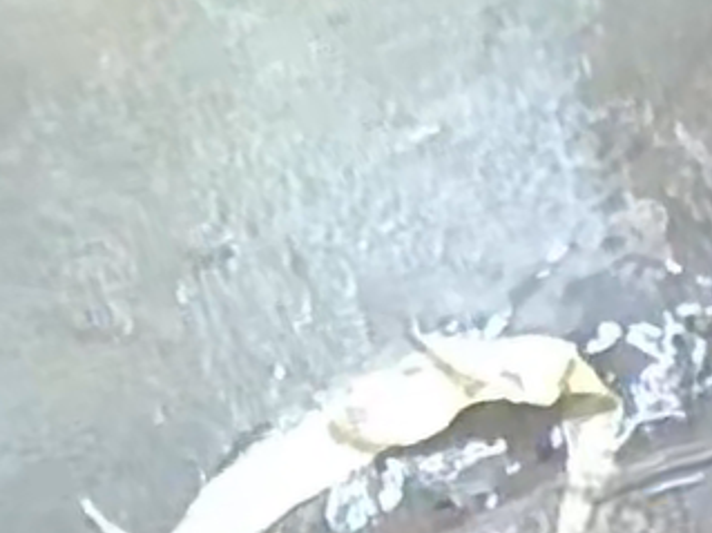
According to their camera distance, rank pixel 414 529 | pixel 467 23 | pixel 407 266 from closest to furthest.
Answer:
pixel 414 529 < pixel 407 266 < pixel 467 23

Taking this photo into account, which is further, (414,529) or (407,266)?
(407,266)

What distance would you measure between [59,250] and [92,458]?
128mm

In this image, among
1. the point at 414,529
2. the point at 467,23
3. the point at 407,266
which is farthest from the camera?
the point at 467,23

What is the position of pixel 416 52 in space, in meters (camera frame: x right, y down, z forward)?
(0.035, -0.123, 0.899)

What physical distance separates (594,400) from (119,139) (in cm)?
30.2

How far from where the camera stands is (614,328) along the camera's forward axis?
77.8 centimetres

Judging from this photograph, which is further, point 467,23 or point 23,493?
point 467,23

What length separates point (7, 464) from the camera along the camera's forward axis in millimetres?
759

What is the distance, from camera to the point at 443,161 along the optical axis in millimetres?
849

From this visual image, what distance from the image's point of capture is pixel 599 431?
750mm

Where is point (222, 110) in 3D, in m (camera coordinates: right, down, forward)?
(-0.075, -0.088, 0.878)

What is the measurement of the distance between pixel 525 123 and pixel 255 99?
0.502 feet

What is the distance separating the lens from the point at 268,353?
0.787 metres

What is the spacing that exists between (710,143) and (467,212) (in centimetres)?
13.6

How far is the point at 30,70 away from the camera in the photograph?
35.73 inches

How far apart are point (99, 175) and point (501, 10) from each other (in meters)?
0.254

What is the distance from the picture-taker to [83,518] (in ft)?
2.415

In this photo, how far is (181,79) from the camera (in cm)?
89.5

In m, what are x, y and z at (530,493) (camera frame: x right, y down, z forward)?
(0.083, 0.109, 0.736)

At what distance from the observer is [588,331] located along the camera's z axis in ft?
2.554

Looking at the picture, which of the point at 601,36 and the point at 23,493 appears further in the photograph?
the point at 601,36

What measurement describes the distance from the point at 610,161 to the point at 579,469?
18.4 centimetres
